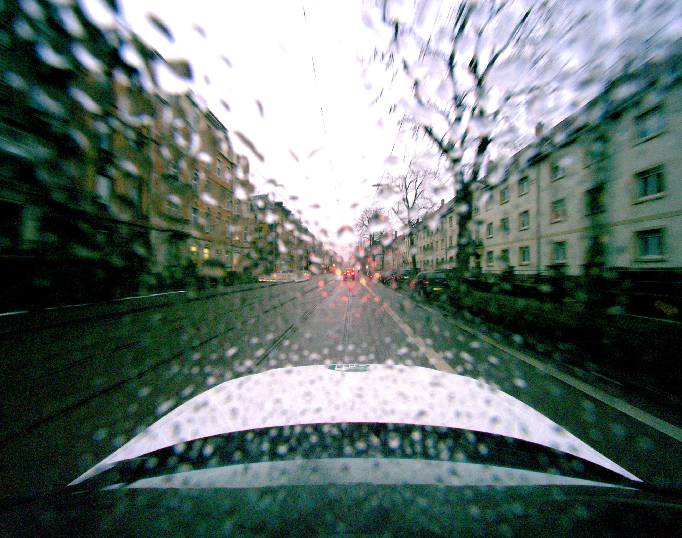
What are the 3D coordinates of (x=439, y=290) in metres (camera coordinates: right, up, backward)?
(5.29, -1.25, -14.34)

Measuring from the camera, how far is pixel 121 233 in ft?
62.7

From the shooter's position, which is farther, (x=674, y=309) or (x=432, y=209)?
(x=432, y=209)

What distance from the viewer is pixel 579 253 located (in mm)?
16621

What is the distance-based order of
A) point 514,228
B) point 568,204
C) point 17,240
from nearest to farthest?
point 17,240 < point 568,204 < point 514,228

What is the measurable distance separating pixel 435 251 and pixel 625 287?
37337mm

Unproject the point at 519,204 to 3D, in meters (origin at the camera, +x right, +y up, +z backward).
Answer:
(15.37, 5.54, -22.61)

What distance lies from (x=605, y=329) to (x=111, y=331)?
1021 centimetres

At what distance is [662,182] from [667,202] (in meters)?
0.98

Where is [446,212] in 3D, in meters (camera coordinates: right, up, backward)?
(6.75, 3.63, -17.11)

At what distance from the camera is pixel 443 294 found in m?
12.0

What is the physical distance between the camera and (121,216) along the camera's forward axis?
19037mm

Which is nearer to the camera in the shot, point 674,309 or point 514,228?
point 674,309

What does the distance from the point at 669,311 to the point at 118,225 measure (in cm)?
2842

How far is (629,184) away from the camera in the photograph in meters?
13.6

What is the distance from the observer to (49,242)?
1502 centimetres

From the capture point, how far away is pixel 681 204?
11.5m

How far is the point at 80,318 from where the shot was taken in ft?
26.6

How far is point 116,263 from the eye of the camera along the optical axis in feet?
39.1

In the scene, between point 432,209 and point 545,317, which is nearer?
point 545,317

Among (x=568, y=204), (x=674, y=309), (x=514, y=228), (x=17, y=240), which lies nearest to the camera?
(x=674, y=309)

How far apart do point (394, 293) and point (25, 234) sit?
1998 cm

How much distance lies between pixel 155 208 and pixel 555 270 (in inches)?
1281
